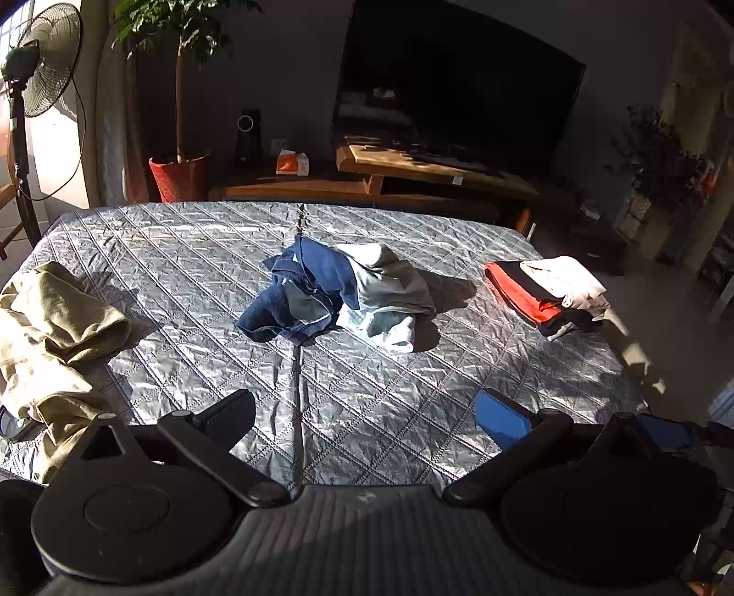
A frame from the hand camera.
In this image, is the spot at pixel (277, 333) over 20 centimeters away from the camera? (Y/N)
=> Y
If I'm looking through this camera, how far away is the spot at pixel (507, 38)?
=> 93 centimeters
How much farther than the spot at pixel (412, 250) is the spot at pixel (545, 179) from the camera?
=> 74 centimeters
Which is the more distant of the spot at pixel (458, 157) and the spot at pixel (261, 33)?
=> the spot at pixel (458, 157)
